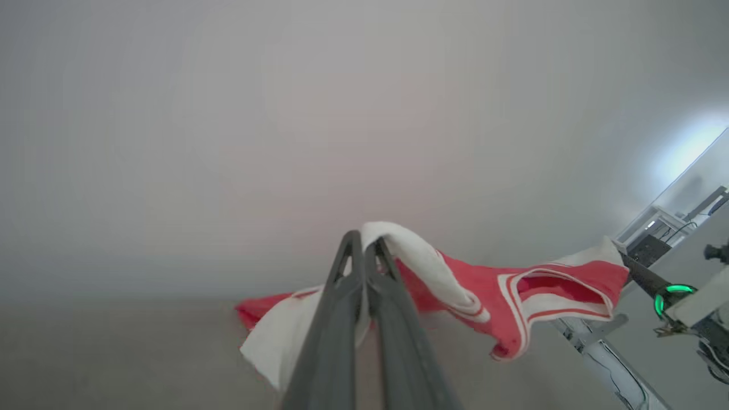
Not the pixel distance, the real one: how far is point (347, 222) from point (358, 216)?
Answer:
Close to 2.0 cm.
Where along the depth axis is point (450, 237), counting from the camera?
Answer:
52.6 cm or so.
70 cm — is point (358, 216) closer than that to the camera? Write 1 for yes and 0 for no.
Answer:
1
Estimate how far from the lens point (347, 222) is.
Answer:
41.7 cm or so.
